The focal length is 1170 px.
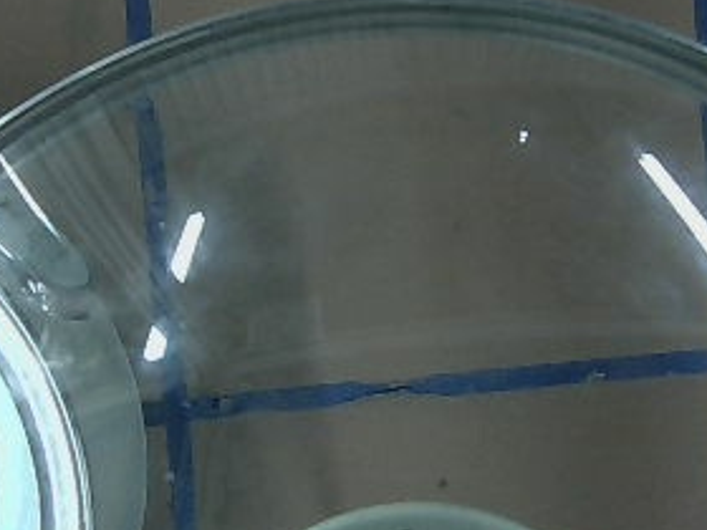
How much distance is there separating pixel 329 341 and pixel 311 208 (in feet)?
0.188

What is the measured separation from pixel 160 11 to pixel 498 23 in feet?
0.930

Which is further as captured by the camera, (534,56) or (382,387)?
(382,387)

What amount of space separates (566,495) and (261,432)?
0.428 ft

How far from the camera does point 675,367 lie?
0.493m

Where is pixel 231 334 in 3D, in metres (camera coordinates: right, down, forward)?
(-0.050, 0.028, 0.475)

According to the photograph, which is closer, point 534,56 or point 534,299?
point 534,56

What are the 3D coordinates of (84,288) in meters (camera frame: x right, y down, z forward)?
(-0.086, 0.008, 0.374)

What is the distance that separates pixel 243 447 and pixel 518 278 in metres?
0.133

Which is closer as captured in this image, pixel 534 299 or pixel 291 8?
pixel 291 8

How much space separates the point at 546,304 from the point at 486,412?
5.2 centimetres

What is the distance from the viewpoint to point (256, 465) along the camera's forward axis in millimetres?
483

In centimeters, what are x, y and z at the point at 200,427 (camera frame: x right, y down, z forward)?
(-6.3, 6.7, 48.1)

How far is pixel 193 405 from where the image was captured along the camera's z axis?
48.0cm

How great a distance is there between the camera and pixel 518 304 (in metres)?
0.483

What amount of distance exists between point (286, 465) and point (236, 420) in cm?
2.8

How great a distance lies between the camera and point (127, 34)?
0.473 metres

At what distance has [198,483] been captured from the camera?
1.581ft

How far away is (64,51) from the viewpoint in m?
0.471

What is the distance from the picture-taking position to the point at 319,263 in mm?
471

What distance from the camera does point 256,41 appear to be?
0.221 meters
